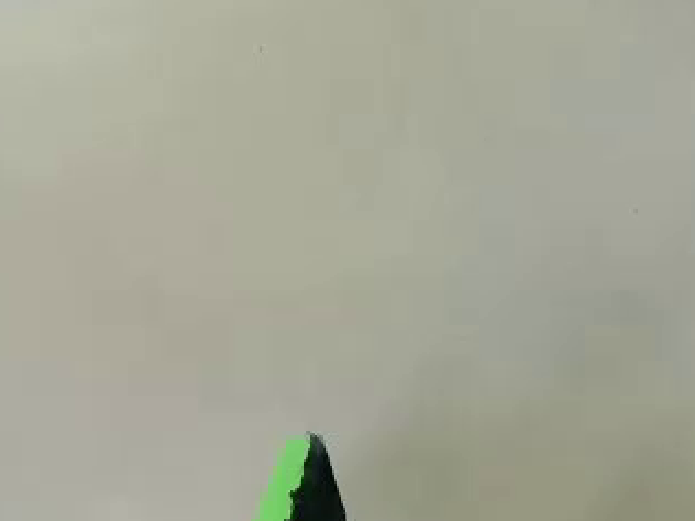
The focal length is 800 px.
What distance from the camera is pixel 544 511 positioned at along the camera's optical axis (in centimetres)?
24.0

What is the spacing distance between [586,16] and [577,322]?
0.098 meters

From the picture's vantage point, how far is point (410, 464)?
0.256 meters

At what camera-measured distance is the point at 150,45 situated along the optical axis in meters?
0.298

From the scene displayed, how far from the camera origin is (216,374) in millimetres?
282

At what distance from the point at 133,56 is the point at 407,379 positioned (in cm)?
16.3

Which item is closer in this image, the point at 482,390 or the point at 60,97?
the point at 482,390

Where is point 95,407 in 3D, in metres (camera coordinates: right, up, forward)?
(-0.100, -0.058, 0.302)

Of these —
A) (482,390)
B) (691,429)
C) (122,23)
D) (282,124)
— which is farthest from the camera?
(122,23)

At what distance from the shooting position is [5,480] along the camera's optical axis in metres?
0.322

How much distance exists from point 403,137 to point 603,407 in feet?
0.355

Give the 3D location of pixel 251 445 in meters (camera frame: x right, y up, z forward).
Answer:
(-0.035, -0.065, 0.277)

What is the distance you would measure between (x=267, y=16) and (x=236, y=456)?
15.8 cm

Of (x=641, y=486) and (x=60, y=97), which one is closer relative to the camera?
(x=641, y=486)

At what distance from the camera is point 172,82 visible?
293 millimetres

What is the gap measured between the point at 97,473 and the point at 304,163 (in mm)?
149

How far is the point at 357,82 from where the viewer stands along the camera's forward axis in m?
0.266

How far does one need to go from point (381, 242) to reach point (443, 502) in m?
0.088

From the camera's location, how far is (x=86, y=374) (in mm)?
304

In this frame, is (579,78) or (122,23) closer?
(579,78)

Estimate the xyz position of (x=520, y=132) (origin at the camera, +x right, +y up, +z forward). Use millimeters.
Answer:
(54, 40, 245)

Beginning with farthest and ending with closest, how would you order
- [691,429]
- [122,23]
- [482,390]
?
[122,23], [482,390], [691,429]

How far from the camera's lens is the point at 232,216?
0.281m
